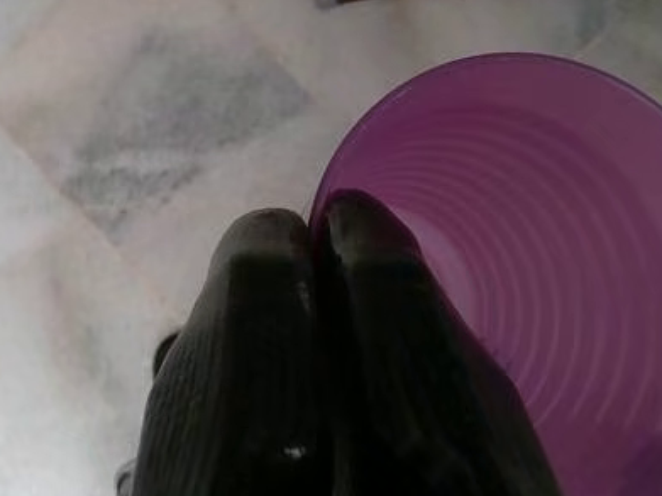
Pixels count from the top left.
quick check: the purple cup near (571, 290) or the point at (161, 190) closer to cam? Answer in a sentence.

For the purple cup near (571, 290) versus the point at (161, 190), closer to the camera is the purple cup near (571, 290).

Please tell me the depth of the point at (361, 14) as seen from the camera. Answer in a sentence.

The point at (361, 14) lies at roughly 71.8 cm from the camera.

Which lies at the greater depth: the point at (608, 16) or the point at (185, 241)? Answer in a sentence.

Of the point at (608, 16) and the point at (185, 241), the more distant from the viewpoint is the point at (608, 16).

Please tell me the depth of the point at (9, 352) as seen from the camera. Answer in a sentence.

The distance from the camera to the point at (9, 352) is 63.6 cm.

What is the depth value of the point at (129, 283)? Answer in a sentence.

From the lens, the point at (129, 283) is about 65.8 cm away.

